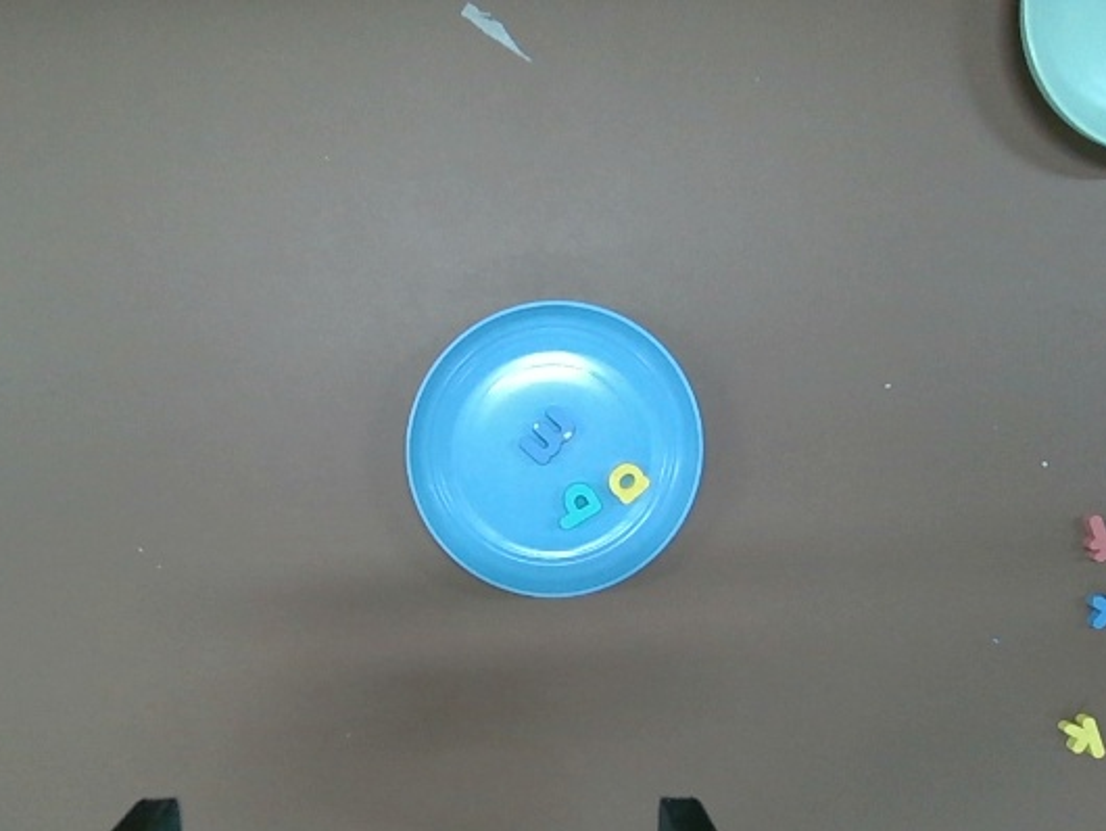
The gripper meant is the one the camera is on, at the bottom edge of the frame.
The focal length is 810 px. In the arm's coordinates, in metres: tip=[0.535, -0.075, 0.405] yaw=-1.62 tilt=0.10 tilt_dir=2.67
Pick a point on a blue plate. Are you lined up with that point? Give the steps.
Blue plate: at (554, 429)
Going straight down, the gripper lands at: (482, 496)
Gap right in the picture ≈ 0.049 m
Gap up in the picture ≈ 0.045 m
Picture right, in the arm's axes = (cos(yaw), sin(yaw)) = (cos(-1.62), sin(-1.62)) = (-0.049, -0.999)
Picture up, in the arm's axes = (-sin(yaw), cos(yaw)) = (0.999, -0.049)
Move = gap right × picture right + gap up × picture up = 0.049 × (-0.049, -0.999) + 0.045 × (0.999, -0.049) = (0.043, -0.051) m
New position = tip + move = (0.535, -0.075) + (0.043, -0.051) = (0.578, -0.126) m
Distance to move = √(0.043² + (-0.051)²) = 0.067 m
Lined up (within 0.02 m)? 0.067 ≥ 0.02, so no
